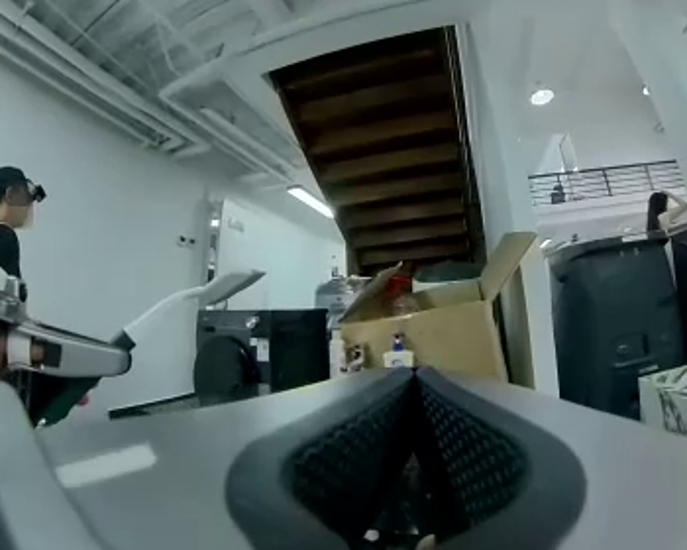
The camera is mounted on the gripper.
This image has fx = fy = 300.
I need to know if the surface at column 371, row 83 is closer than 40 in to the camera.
no
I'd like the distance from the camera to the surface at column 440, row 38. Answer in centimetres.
around 142.8 cm
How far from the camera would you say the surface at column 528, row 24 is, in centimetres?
around 308.1 cm
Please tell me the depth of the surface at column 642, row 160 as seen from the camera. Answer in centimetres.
around 412.9 cm
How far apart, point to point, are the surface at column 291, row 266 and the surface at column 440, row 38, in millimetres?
around 3349 mm
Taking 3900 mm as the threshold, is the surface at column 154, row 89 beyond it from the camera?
no
